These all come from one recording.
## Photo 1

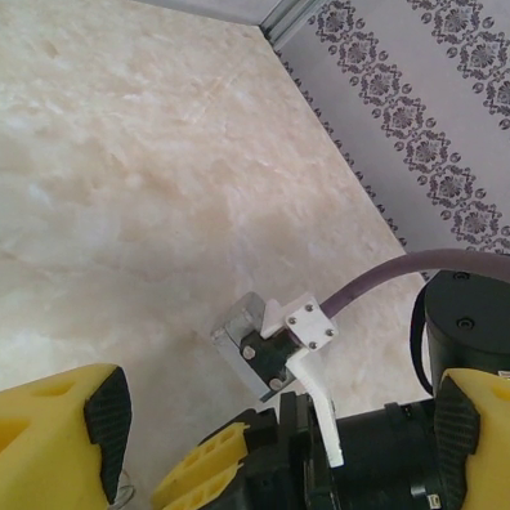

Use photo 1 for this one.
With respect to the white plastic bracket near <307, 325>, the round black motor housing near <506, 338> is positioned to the right in the frame.
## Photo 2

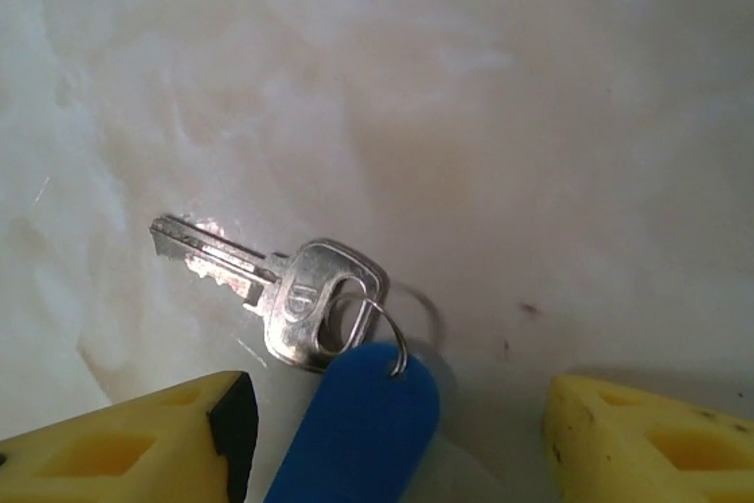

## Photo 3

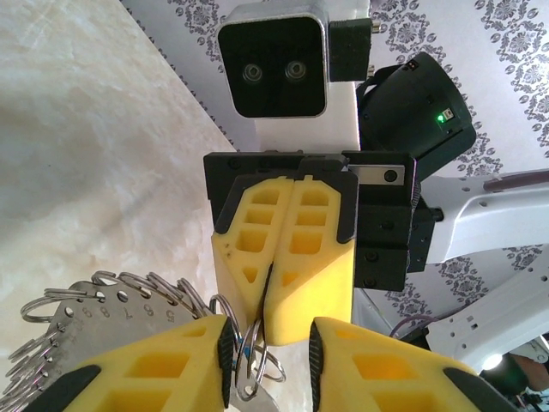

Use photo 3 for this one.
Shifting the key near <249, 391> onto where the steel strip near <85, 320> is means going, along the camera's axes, 6 centimetres to the left, 2 centimetres up and 2 centimetres forward.
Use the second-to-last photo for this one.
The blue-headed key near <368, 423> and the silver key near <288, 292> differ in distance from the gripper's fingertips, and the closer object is the blue-headed key.
